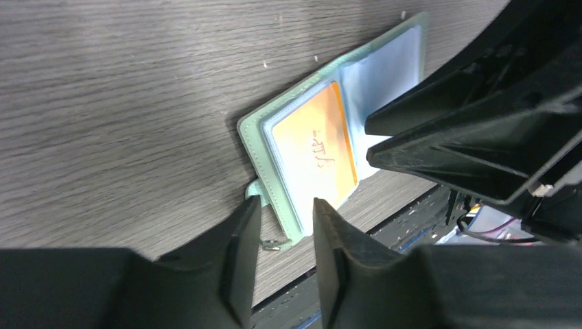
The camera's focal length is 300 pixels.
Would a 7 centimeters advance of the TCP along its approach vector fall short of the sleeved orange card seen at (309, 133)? Nope.
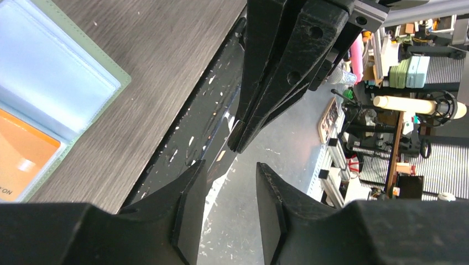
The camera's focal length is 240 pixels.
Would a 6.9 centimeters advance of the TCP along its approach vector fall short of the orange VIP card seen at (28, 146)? Nope.
